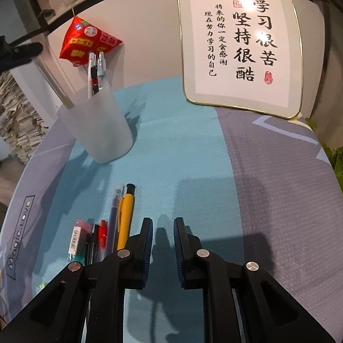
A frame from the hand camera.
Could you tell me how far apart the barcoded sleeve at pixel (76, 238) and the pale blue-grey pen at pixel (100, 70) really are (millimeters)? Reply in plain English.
Between the barcoded sleeve at pixel (76, 238) and the pale blue-grey pen at pixel (100, 70), the distance is 196 millimeters.
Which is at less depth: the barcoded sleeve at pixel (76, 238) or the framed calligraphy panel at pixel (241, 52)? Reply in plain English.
From the camera's viewpoint, the closer of the barcoded sleeve at pixel (76, 238) and the framed calligraphy panel at pixel (241, 52) is the barcoded sleeve.
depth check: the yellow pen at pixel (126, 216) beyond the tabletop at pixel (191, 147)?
no
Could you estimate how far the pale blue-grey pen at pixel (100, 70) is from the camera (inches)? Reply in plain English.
The pale blue-grey pen at pixel (100, 70) lies at roughly 6.2 inches from the camera.
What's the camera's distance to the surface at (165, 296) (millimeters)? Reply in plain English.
Measured from the camera, the surface at (165, 296) is 106 millimeters away.
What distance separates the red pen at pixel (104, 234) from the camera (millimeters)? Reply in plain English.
The red pen at pixel (104, 234) sits 147 millimeters from the camera.
